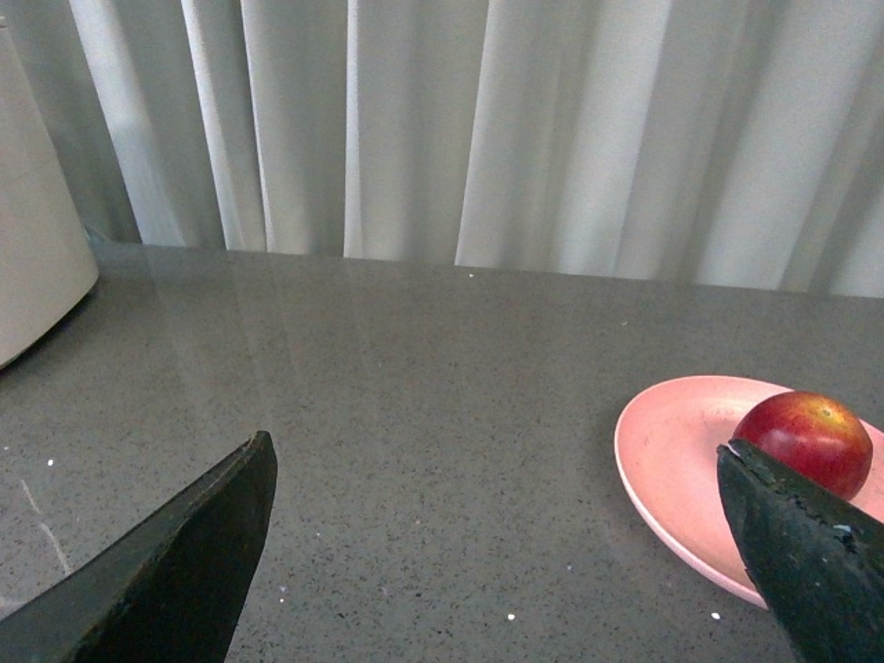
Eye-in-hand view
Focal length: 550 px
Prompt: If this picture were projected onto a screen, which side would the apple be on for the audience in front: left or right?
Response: right

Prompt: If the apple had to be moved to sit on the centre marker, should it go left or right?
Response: left

